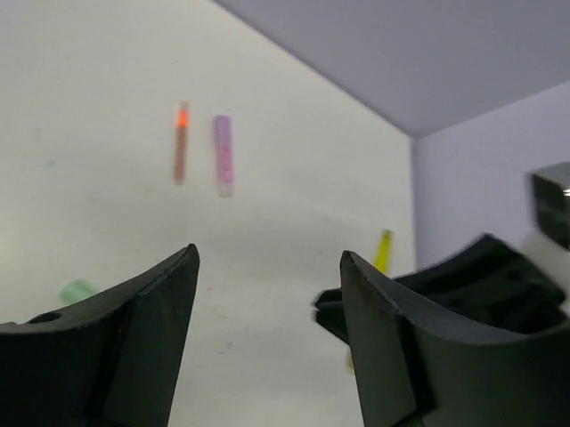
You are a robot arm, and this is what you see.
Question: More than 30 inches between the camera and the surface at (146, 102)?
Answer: no

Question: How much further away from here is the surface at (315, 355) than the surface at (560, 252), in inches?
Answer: 14.1 inches

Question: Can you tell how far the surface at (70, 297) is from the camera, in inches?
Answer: 13.6 inches

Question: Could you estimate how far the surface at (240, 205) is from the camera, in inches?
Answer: 20.2 inches

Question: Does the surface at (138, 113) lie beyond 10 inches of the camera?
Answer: yes

